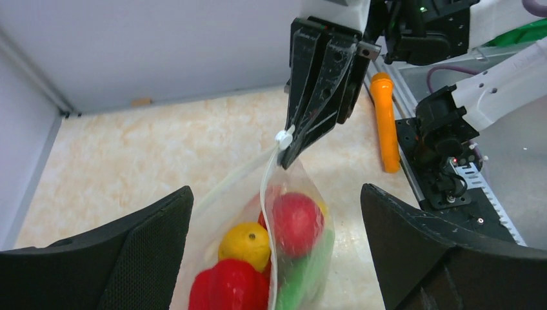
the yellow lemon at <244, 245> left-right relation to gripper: left
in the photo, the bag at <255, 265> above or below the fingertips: below
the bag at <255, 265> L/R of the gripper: left
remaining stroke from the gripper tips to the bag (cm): 2.3
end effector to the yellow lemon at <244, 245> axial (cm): 4.2
